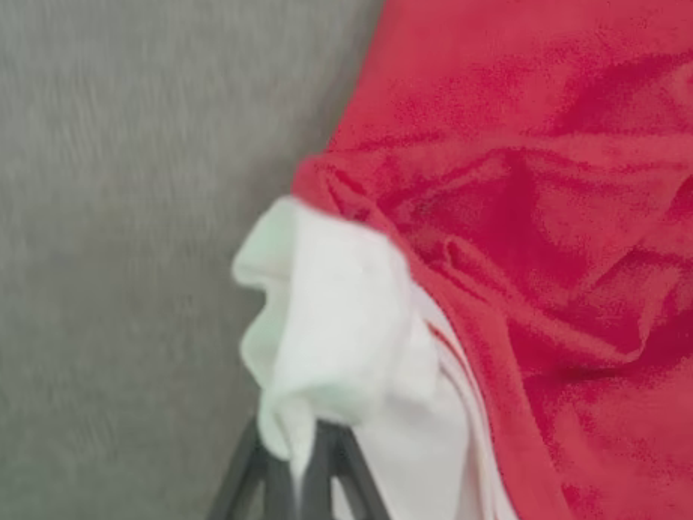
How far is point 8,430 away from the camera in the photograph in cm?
12.9

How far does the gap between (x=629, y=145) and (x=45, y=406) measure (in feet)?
0.450

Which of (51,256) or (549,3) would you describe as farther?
(549,3)

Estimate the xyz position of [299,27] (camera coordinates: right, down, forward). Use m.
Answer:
(-0.011, -0.052, 0.168)

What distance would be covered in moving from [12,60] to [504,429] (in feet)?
0.384

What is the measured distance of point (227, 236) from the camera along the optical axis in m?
0.151

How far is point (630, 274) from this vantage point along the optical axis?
6.82 inches

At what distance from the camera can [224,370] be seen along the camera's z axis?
0.480 feet

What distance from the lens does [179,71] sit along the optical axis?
155 millimetres

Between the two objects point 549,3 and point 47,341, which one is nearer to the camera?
point 47,341

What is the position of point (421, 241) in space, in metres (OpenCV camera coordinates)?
(0.016, -0.004, 0.157)

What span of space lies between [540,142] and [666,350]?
6.2 centimetres

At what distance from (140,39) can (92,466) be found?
0.086 m

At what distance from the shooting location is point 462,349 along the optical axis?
140mm

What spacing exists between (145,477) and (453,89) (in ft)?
0.348

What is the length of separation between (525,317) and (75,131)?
0.099 m

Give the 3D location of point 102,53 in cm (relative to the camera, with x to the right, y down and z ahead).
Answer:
(-4.9, -4.2, 14.9)

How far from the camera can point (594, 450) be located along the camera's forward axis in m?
0.163

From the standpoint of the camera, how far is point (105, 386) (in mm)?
137

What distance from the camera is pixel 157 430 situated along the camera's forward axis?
139 millimetres
